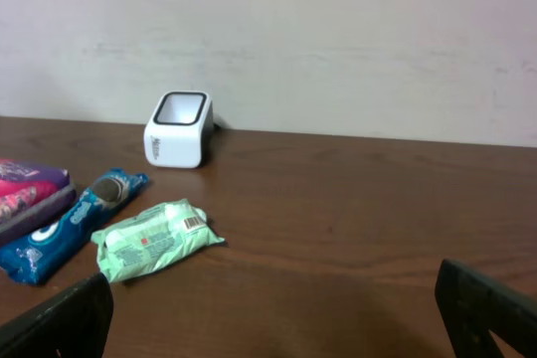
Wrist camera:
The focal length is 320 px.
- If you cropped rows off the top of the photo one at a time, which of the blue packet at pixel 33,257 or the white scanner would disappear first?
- The white scanner
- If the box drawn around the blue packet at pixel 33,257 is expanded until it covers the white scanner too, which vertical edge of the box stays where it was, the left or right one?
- Left
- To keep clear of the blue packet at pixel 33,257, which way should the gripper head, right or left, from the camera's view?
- Right
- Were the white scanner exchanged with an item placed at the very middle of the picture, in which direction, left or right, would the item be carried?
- Left
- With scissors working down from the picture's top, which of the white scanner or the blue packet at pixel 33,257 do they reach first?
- The white scanner
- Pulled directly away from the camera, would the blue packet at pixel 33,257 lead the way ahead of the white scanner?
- No
